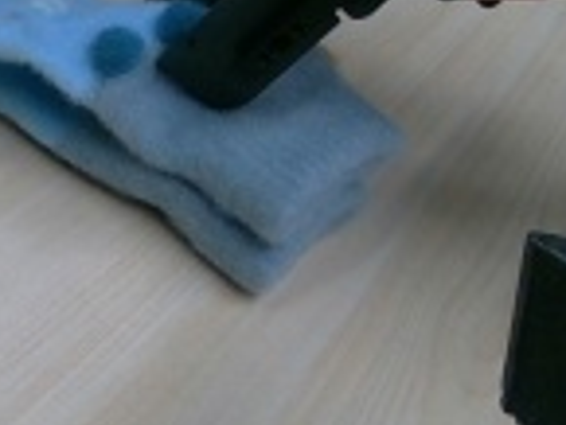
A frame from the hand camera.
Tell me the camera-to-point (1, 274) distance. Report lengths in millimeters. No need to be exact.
approximately 187 millimeters
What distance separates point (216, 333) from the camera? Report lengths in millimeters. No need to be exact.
approximately 203 millimeters
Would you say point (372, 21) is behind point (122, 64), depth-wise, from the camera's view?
yes
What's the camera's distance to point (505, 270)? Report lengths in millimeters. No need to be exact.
approximately 268 millimeters
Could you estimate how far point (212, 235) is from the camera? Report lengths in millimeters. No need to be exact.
approximately 209 millimeters
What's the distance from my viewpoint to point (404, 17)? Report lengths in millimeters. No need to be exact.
approximately 362 millimeters
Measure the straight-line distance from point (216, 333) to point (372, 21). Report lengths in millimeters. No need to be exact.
approximately 186 millimeters
